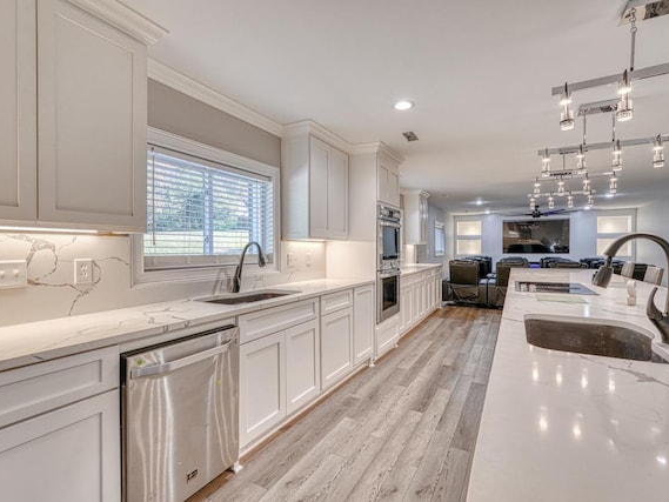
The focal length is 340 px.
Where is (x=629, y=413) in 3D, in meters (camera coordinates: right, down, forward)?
(0.60, 0.33, 0.69)

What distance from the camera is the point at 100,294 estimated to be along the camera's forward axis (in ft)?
5.89

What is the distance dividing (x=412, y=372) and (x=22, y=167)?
3240 mm

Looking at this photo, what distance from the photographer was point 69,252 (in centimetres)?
169

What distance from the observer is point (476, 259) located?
9.58 m

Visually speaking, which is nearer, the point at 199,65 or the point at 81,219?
the point at 81,219

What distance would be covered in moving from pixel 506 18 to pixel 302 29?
3.24 ft

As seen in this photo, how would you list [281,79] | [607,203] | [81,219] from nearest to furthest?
[81,219], [281,79], [607,203]

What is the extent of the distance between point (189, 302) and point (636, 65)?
9.94ft

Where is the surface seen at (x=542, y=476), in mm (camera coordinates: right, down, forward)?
(309, 335, 503)

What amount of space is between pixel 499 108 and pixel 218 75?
2.12 meters

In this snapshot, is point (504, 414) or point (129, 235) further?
point (129, 235)

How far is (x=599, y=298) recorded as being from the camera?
2.20 metres

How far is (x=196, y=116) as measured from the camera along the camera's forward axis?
2358 mm

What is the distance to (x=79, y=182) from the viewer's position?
4.78 feet

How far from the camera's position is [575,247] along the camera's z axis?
10.3 metres

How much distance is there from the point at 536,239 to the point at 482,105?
973 centimetres

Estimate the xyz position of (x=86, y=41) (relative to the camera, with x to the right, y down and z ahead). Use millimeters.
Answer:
(-1079, -910, 1472)

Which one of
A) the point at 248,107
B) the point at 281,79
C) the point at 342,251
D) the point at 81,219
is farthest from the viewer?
the point at 342,251

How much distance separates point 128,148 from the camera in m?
1.63

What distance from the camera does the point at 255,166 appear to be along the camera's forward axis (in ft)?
9.36

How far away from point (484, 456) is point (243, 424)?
5.72 feet

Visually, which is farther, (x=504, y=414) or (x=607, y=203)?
(x=607, y=203)
